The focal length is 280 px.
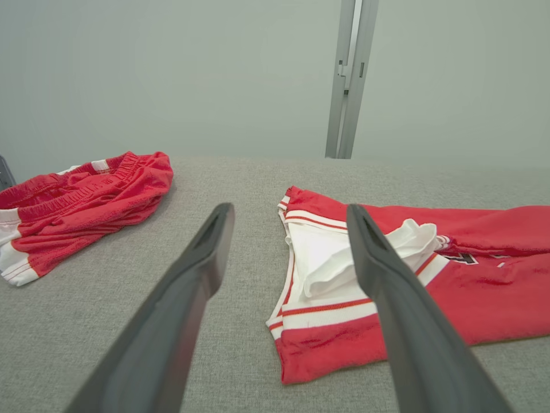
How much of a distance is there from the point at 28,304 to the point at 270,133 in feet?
2.160

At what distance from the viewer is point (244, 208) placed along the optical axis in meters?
0.349

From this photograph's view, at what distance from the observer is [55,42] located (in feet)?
2.194

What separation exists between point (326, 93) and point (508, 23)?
18.31 inches

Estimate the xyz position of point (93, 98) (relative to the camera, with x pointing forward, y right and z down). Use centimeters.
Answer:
(74.4, -49.0, -29.1)

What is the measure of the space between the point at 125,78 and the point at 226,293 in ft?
2.338

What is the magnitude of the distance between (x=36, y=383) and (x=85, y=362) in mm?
32

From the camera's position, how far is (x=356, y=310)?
0.699 feet

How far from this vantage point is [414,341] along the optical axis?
0.062 metres

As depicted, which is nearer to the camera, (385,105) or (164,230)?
(164,230)

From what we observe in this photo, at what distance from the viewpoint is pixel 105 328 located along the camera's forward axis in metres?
0.222

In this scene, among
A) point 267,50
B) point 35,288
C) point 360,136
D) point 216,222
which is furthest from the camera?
point 360,136

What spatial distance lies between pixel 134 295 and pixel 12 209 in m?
0.157

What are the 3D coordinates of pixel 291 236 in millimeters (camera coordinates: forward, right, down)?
(280, 16, 29)

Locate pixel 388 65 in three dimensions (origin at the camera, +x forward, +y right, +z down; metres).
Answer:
(0.682, 0.286, -0.357)

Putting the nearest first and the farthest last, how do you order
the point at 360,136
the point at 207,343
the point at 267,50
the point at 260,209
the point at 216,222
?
the point at 216,222 < the point at 207,343 < the point at 260,209 < the point at 267,50 < the point at 360,136

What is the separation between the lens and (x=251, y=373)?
19.9 centimetres

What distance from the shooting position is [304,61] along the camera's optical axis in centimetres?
69.1

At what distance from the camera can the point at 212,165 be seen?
468 millimetres

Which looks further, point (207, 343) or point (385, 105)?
point (385, 105)

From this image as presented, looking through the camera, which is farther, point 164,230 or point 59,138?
point 59,138

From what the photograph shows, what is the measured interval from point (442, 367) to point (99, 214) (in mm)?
313

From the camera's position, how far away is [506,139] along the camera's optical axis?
0.781 metres
